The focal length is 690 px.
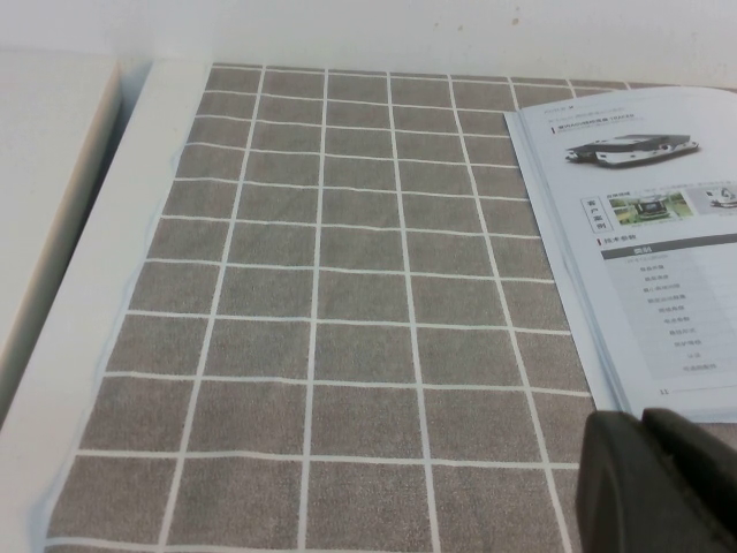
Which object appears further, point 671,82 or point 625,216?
point 671,82

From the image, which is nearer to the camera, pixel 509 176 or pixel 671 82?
pixel 509 176

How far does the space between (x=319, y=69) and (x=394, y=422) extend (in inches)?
14.04

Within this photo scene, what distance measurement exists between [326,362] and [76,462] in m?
0.113

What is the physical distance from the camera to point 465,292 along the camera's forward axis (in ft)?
1.219

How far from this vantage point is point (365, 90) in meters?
0.544

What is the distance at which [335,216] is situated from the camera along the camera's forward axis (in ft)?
1.362

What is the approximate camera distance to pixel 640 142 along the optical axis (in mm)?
472

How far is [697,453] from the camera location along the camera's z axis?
3.74 inches

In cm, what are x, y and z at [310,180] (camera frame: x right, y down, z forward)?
(-3.4, -6.8, 44.2)

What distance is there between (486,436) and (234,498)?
109 mm

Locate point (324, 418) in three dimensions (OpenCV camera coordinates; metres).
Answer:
(-0.017, 0.058, 0.301)

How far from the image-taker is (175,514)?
263 mm

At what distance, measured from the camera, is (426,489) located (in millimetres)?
279

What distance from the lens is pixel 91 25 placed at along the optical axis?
53.4 centimetres

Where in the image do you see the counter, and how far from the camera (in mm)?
[81,289], 351 mm

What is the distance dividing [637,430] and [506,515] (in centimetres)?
18.5

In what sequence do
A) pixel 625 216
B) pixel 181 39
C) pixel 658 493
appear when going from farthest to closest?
pixel 181 39 > pixel 625 216 > pixel 658 493
